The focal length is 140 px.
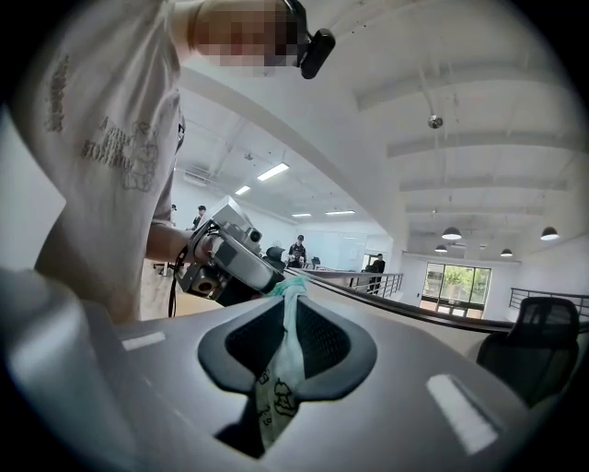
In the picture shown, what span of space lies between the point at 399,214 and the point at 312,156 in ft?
14.663

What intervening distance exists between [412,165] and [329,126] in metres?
2.735

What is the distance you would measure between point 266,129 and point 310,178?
11.540ft

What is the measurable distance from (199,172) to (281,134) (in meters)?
5.307

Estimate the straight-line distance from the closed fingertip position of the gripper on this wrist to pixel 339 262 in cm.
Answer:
581.1

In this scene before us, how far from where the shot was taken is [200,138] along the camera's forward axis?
297.4cm

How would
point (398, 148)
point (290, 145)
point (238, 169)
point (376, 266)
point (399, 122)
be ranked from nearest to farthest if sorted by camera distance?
1. point (290, 145)
2. point (399, 122)
3. point (398, 148)
4. point (376, 266)
5. point (238, 169)

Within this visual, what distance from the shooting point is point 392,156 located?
2.491 metres

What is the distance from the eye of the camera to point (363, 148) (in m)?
1.998

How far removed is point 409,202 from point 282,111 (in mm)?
4908

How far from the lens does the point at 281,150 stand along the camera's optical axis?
131.14 inches

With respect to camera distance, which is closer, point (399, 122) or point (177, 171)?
point (399, 122)

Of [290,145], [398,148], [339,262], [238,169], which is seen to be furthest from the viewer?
[339,262]

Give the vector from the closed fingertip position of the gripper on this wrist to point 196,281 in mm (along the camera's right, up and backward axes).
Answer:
(-116, -11, -45)

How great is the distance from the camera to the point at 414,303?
4.489 metres

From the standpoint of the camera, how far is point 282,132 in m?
1.086

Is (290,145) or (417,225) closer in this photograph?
(290,145)

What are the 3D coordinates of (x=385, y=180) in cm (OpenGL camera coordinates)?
(214.7, 119.0, -282.3)

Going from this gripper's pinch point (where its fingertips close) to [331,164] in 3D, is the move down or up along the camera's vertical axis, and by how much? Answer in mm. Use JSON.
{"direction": "up", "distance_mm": 778}

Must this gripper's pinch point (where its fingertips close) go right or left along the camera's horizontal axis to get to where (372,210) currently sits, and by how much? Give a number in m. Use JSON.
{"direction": "right", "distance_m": 1.490}

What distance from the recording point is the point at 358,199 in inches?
82.41

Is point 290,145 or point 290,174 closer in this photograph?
point 290,145

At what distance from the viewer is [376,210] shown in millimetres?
2465

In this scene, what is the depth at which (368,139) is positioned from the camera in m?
2.178

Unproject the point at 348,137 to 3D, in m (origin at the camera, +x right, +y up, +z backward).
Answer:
(0.771, 1.307, -1.674)

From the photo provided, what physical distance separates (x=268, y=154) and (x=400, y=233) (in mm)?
5250

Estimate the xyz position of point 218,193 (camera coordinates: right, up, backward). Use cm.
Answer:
(-332.2, 168.7, -567.2)
